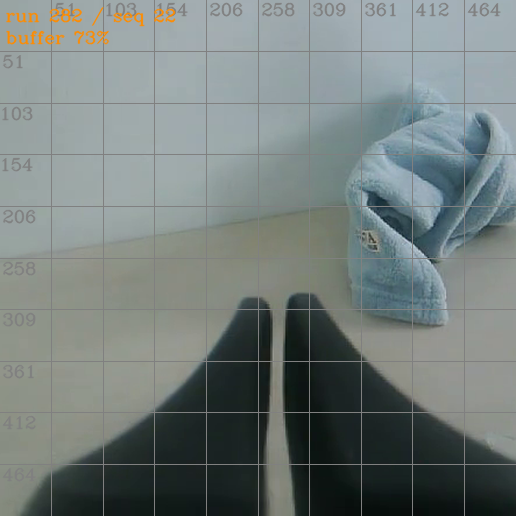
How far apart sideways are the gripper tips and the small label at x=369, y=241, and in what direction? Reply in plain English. My estimate is 0.08 m right.
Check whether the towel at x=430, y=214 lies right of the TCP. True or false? True.
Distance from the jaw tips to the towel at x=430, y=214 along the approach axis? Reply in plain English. 0.38 m in the pointing direction.
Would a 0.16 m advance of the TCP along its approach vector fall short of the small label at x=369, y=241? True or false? True.
